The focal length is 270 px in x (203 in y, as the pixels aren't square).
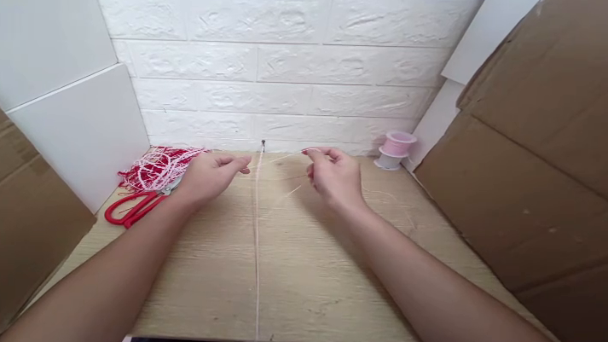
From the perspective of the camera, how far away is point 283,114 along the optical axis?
1.617 feet

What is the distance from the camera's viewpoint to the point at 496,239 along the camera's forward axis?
39.1 cm

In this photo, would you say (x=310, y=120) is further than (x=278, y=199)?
Yes

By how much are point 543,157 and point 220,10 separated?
17.59 inches

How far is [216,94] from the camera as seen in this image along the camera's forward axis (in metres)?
0.44

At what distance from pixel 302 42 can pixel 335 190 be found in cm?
29.0

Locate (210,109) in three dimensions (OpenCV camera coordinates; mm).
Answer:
(-173, -150, 464)

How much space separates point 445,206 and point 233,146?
0.39 meters

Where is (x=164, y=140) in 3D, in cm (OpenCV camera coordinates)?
(-29.2, -8.3, 51.5)

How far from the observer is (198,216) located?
1.272 ft

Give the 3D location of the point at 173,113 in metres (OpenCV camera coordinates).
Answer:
(-0.247, -0.145, 0.465)

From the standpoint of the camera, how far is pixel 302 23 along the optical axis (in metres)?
0.37

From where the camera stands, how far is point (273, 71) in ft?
1.38

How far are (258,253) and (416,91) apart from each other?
0.42 metres

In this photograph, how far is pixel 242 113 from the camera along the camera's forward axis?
0.48 m

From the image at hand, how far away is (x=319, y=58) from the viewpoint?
0.41m

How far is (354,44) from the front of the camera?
405 millimetres

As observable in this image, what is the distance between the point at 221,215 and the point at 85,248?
18.2 cm

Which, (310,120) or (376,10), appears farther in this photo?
(310,120)

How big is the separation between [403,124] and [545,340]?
15.84 inches
